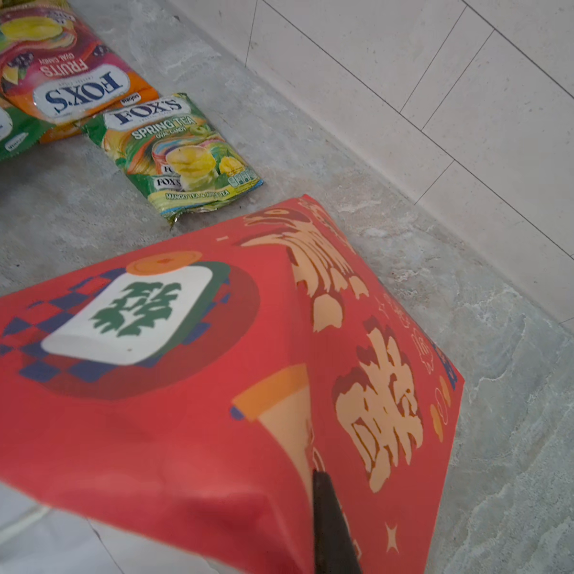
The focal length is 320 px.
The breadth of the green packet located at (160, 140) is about 14.2 cm.
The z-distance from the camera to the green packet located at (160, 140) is 34.1 cm.
